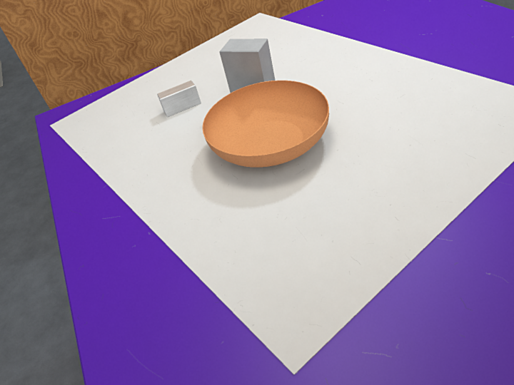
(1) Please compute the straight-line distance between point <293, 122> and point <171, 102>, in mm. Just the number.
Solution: 181
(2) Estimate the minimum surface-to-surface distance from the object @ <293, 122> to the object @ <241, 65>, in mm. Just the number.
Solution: 6
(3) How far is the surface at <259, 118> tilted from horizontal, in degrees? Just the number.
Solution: 25
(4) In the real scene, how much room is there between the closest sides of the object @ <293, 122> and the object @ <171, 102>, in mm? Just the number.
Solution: 79
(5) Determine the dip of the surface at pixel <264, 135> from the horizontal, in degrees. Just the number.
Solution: 0
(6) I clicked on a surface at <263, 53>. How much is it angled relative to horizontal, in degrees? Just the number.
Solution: 90
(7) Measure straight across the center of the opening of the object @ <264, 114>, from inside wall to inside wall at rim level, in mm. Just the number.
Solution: 147
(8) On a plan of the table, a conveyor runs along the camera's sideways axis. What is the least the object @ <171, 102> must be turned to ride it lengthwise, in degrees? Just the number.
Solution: 25
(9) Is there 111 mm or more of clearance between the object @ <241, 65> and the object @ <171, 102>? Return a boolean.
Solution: false
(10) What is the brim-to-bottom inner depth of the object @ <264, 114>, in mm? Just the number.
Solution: 38
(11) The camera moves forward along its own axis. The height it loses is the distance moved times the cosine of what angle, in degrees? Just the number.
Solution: 47
